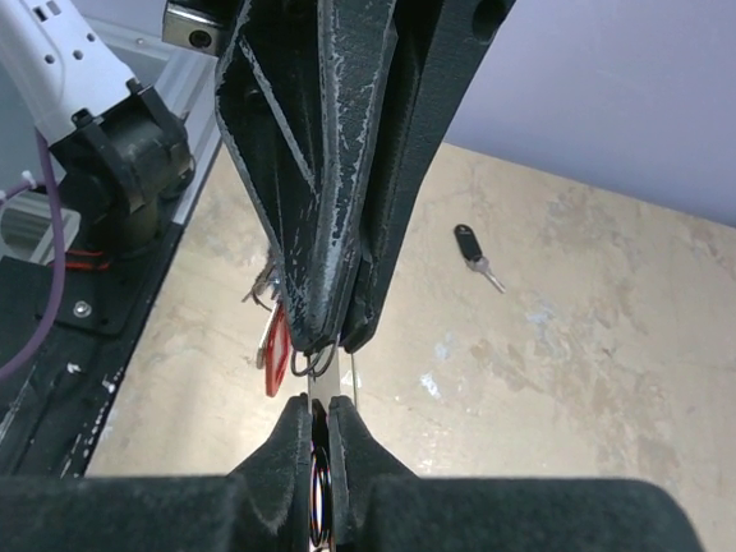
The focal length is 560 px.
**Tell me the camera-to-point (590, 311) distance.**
59.2 cm

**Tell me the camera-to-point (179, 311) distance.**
46.8 cm

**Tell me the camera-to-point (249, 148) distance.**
15.0 cm

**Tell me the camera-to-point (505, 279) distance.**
58.7 cm

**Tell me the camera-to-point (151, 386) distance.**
42.6 cm

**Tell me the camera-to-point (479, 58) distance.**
12.4 cm

